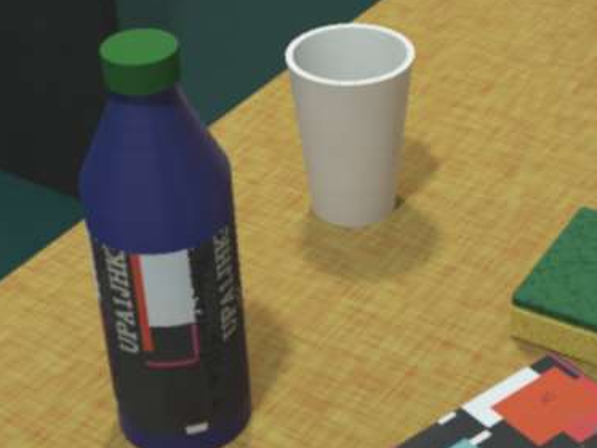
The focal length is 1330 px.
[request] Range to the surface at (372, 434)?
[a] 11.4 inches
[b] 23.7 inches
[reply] [b]
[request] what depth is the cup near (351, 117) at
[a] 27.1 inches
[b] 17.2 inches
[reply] [a]
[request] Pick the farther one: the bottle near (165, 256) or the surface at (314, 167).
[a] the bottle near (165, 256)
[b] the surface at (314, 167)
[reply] [b]
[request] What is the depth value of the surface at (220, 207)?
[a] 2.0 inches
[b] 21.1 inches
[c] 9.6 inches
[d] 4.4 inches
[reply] [b]
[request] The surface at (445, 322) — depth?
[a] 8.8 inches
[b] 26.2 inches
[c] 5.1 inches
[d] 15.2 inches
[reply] [b]
